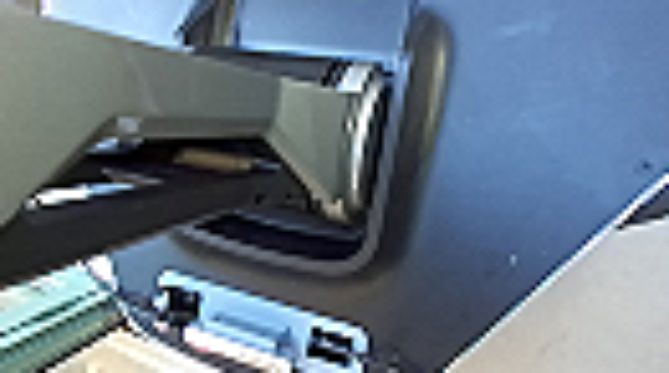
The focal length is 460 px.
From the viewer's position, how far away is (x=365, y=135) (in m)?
0.318

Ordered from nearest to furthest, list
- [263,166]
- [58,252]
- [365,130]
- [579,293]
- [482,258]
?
[58,252] < [263,166] < [365,130] < [482,258] < [579,293]

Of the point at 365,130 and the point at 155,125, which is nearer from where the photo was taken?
the point at 155,125

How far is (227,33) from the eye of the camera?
18.52 inches

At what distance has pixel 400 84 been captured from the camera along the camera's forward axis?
0.345 meters

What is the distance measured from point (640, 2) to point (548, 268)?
203 mm

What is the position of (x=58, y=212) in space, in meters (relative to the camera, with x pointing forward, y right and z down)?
(0.149, -0.092, 0.009)

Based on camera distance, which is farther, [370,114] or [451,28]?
[451,28]

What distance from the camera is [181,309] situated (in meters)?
0.464

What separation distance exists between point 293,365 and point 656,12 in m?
0.400

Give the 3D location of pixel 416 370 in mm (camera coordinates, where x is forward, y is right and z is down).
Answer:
(388, 68, 155)

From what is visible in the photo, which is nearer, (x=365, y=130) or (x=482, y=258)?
(x=365, y=130)

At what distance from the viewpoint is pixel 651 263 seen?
57.0cm

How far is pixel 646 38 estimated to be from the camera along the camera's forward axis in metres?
0.345

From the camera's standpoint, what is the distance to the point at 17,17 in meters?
0.107

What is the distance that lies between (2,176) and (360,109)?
0.754 feet

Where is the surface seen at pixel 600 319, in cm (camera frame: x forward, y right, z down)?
(58.1, 32.5, 16.4)

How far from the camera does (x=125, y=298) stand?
1.595ft

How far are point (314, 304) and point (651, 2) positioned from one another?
0.345 metres

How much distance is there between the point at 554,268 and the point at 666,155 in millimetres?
109

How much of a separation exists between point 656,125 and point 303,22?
1.009 ft

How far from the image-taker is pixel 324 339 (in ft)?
1.341

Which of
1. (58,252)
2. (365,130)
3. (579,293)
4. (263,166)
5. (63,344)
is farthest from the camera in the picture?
(63,344)
